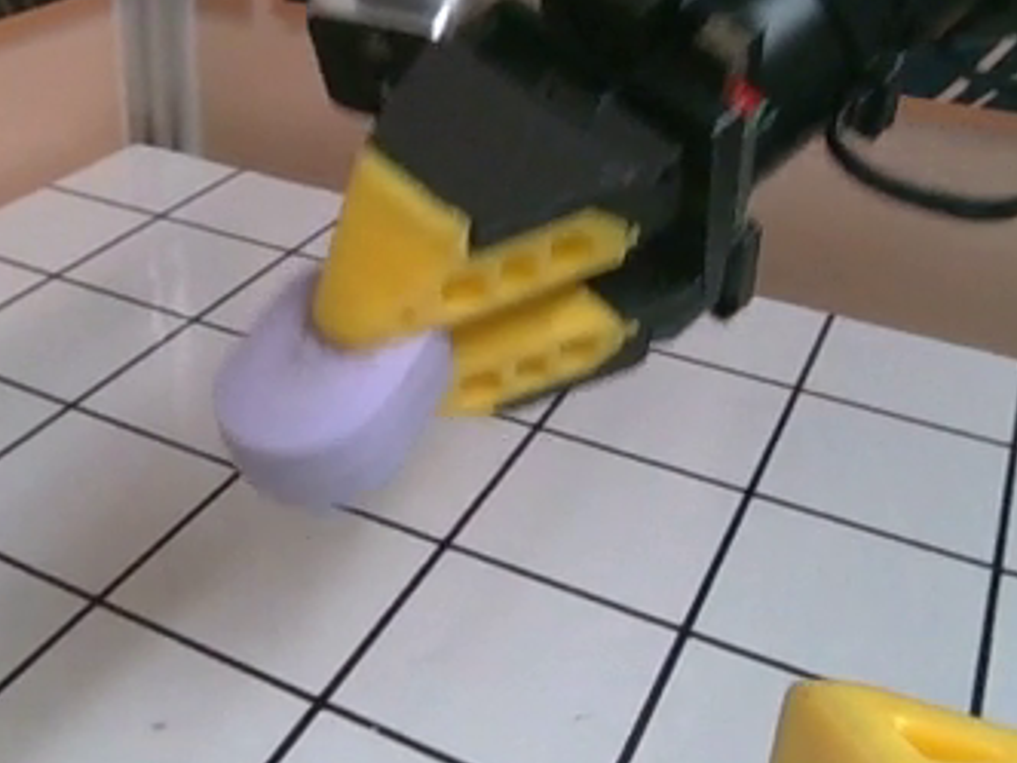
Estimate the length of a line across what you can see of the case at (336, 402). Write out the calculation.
Real size ~ 4.4 cm
Endpoints: (234, 349), (413, 443)
Size in the image = sqrt((413 - 234)**2 + (443 - 349)**2) = 202 px
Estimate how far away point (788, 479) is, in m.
0.540
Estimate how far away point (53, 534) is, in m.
0.499
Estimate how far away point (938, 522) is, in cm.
51.4
